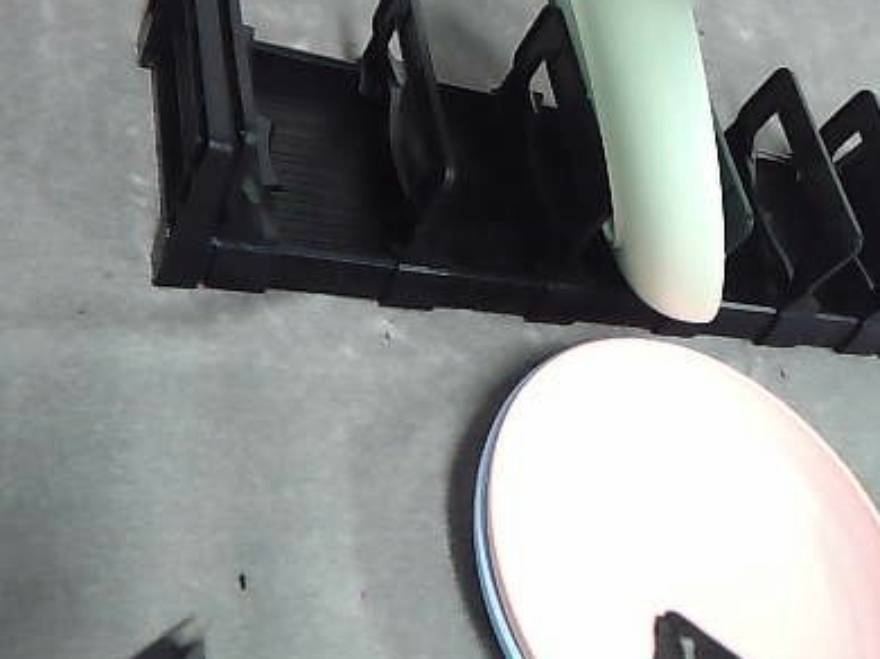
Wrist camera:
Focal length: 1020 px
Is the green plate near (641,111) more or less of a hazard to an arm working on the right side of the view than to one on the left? more
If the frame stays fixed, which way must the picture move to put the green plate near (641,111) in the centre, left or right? left
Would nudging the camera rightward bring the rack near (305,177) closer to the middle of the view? no
